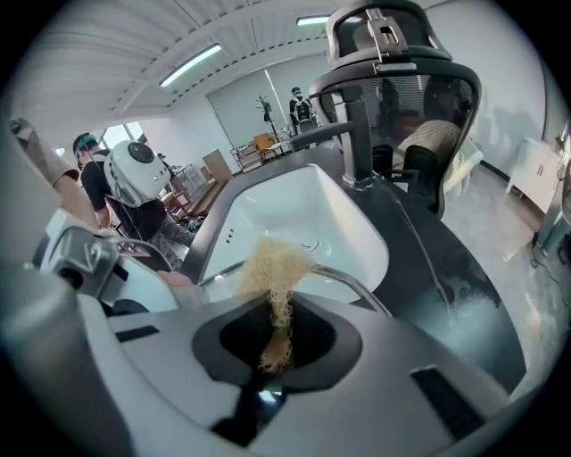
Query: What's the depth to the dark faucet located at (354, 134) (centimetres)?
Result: 18.7 centimetres.
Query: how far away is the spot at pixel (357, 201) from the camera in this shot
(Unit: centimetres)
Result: That's 21.6 centimetres.
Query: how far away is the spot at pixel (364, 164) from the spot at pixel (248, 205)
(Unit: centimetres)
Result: Straight line: 36.5 centimetres.
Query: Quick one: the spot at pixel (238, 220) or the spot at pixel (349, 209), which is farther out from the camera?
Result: I think the spot at pixel (238, 220).
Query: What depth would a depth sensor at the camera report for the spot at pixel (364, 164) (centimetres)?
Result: Its depth is about 22.3 centimetres.
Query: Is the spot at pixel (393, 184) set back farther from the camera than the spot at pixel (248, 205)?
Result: no
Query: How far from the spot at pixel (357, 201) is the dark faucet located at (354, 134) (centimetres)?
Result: I get 11.6 centimetres.
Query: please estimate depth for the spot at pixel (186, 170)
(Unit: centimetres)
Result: It's 323.5 centimetres away.
